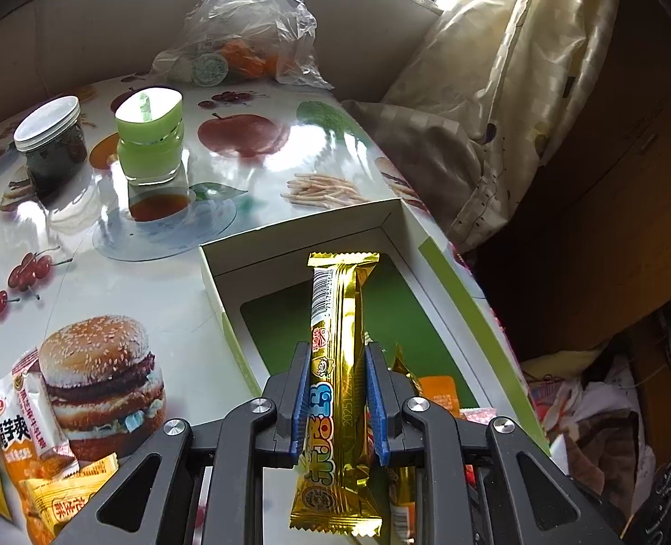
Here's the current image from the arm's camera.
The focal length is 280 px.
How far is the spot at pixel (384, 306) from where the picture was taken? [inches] Its depth is about 7.6 in.
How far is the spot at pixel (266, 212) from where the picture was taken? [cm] Around 20.5 cm.
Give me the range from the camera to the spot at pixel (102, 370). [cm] Roughly 11.2 cm.
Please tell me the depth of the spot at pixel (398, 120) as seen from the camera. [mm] Somewhere near 482 mm.
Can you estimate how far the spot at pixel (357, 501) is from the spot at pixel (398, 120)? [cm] It's about 56.3 cm.
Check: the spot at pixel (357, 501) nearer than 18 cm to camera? yes
